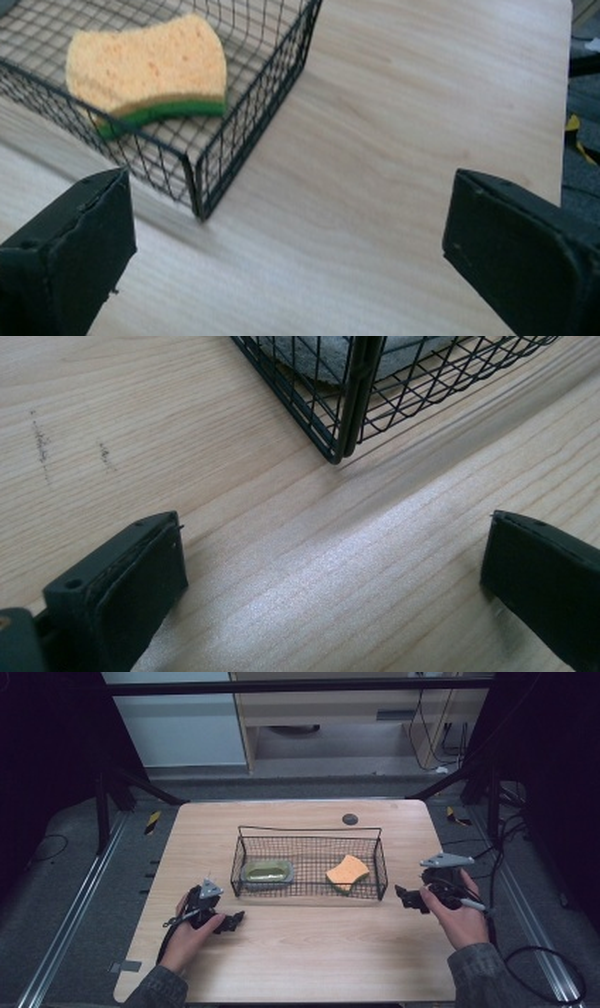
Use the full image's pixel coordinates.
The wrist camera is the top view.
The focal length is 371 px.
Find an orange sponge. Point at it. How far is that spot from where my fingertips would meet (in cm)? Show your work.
Where the fingertips would meet: pixel (285, 182), depth ≈ 11.2 cm
Orange sponge: pixel (146, 63), depth ≈ 23.7 cm
Forward = object depth − fingertip depth = 23.7 − 11.2 = 12.5 cm
Right of the fingertips ≈ -7.9 cm
Down from the fingertips ≈ -6.9 cm
Distance = √(forward² + right² + down²) = √(12.5² + (-7.9)² + (-6.9)²) = 16.3 cm
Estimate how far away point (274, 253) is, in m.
0.212
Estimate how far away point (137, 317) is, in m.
0.191
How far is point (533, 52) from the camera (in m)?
0.311
